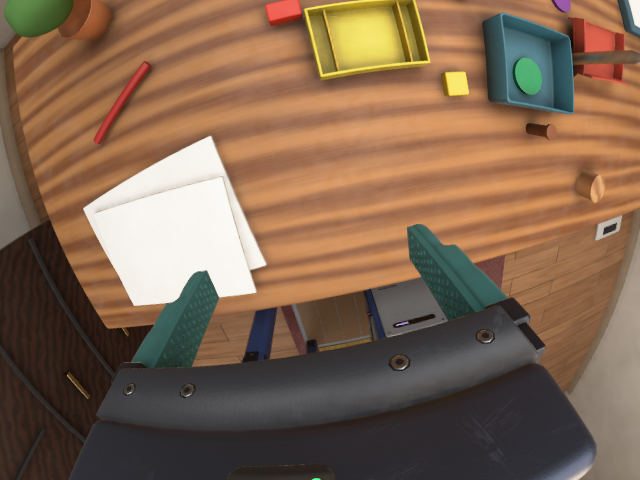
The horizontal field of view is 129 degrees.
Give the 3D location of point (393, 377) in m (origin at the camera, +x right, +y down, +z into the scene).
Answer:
(0.015, 0.028, 0.052)

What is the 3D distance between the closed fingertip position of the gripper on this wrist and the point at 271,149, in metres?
0.281

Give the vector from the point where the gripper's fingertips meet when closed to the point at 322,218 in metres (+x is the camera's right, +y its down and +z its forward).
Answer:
(0.011, -0.046, 0.279)

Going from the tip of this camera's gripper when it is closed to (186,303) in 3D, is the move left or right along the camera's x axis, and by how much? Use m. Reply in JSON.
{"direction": "left", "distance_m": 0.056}

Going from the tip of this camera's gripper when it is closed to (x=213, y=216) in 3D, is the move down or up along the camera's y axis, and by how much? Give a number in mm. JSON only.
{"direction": "up", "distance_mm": 49}

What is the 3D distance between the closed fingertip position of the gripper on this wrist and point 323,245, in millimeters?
298

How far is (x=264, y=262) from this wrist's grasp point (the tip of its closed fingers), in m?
0.311

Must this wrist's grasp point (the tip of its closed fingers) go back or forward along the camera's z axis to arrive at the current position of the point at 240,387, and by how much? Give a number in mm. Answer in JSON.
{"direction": "back", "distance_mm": 95}

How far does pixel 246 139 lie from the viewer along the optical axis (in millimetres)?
378

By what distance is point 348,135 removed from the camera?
38.1 cm

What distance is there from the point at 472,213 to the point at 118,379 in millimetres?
496

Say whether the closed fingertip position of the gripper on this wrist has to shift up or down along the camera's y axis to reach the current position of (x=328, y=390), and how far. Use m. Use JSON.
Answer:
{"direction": "down", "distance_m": 0.017}

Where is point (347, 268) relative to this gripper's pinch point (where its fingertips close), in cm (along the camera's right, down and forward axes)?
(5.2, 3.4, 31.7)

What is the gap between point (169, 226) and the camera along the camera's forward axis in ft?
1.349

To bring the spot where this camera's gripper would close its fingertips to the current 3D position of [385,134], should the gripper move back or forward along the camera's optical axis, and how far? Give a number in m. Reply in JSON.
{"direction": "forward", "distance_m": 0.229}

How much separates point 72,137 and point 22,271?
0.562 meters

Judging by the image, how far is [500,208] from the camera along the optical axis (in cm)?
43.1

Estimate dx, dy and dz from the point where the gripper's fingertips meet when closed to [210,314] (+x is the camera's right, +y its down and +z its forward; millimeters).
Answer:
(-52, 26, -11)

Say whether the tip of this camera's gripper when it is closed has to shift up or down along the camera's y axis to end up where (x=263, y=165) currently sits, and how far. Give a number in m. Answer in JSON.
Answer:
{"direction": "up", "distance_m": 0.121}

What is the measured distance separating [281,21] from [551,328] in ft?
8.255
